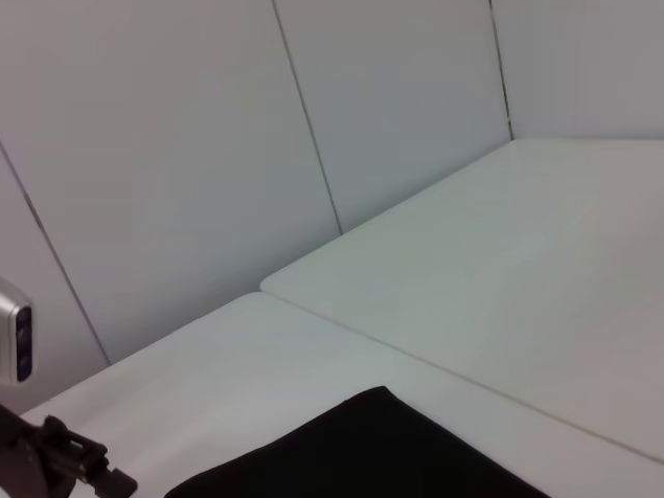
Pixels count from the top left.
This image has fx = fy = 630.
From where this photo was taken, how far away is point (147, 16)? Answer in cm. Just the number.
80.3
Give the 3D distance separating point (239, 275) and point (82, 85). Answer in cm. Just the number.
33.4
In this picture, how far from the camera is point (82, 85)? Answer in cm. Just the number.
78.5
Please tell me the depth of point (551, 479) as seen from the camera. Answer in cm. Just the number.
44.1
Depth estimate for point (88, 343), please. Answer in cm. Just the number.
85.7
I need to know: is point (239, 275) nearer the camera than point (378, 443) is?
nope
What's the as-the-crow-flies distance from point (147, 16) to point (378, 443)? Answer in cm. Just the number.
59.5
